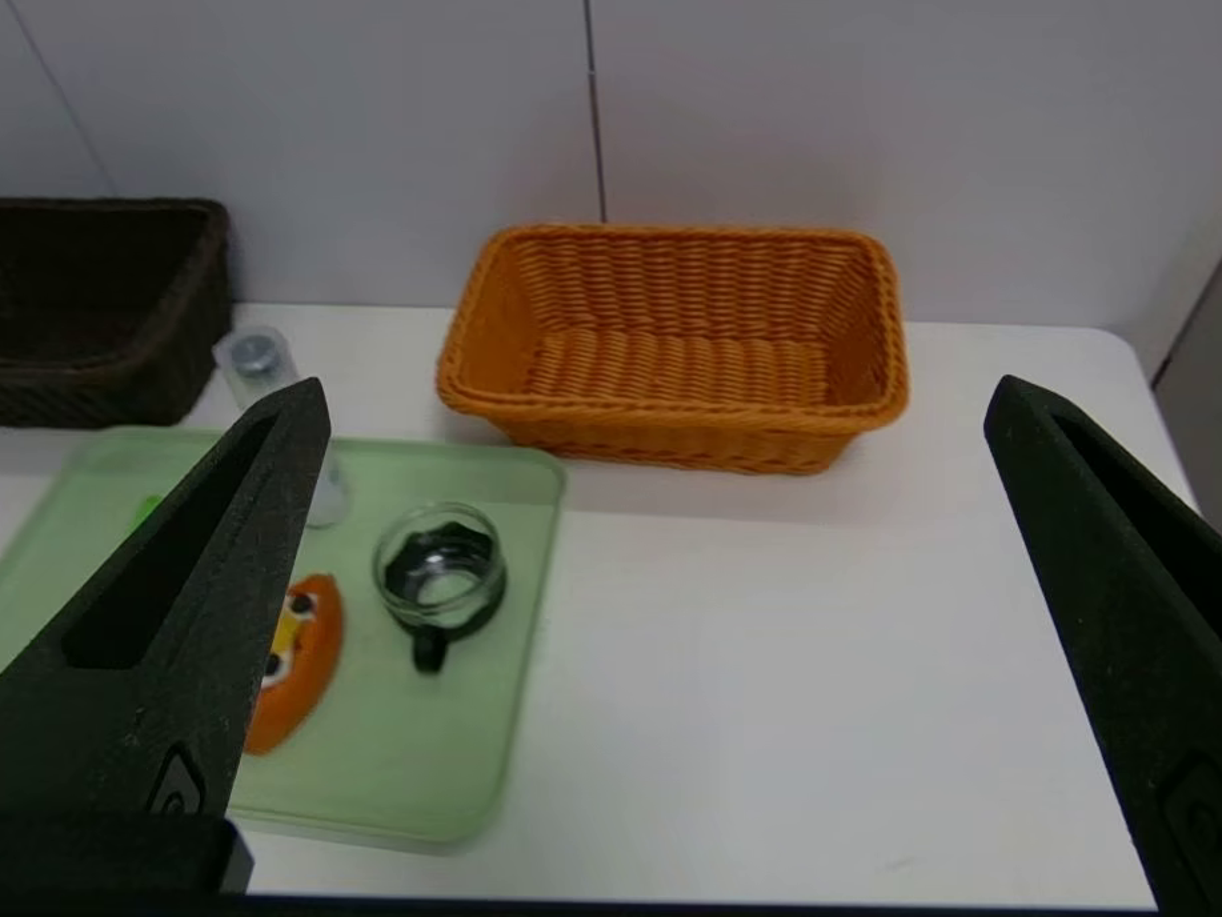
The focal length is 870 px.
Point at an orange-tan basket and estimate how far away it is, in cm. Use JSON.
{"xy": [680, 343], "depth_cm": 67.3}
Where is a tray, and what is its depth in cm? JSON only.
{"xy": [468, 756], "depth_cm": 47.1}
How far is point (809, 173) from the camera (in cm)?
59.2
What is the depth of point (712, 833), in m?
0.434
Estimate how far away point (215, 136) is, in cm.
64.3
